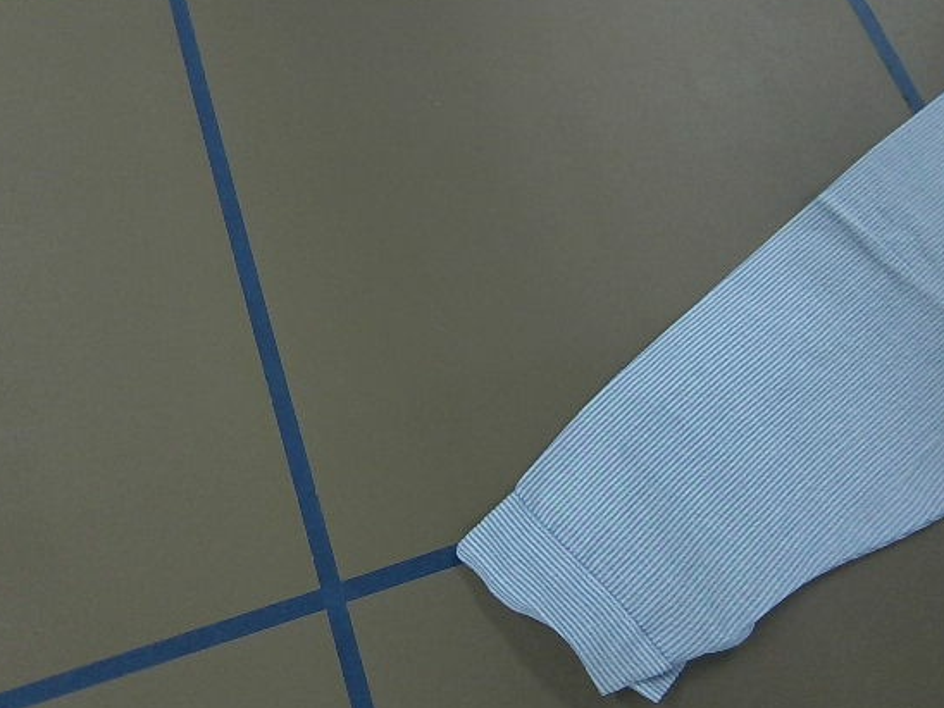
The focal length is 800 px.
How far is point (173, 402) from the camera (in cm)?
41.3
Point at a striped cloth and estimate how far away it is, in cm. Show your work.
Pixel: (810, 417)
Edge pixels: (713, 291), (921, 526)
Apparent size = √((921 - 713)² + (526 - 291)²) = 314 px
Physical size ≈ 15.3 cm
Distance from the camera = focal length × physical size / apparent size = 800 × 15.3 / 314 = 39.0 cm
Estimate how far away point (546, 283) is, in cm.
43.4
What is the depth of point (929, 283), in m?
0.433
